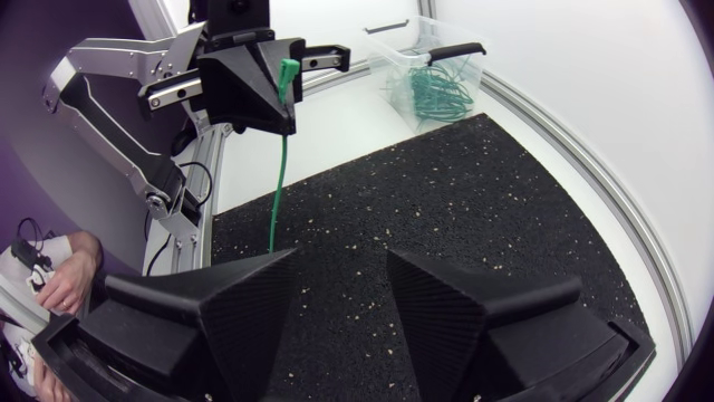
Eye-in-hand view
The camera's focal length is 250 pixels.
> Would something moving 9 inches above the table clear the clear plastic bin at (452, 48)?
Yes
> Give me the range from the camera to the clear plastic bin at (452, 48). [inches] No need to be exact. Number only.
13
